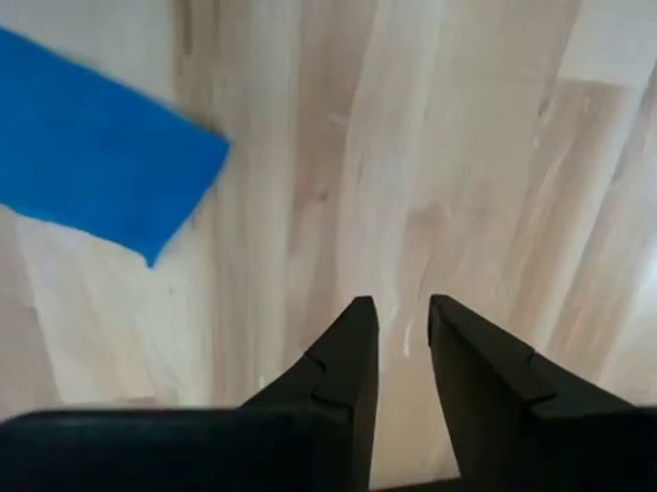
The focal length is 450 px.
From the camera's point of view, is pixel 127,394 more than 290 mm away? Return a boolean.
false
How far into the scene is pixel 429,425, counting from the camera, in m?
approximately 0.215 m
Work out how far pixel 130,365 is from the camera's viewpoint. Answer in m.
approximately 0.176 m
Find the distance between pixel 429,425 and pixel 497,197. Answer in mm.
approximately 119 mm
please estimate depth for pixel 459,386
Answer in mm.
approximately 83 mm
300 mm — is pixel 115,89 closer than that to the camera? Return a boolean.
true
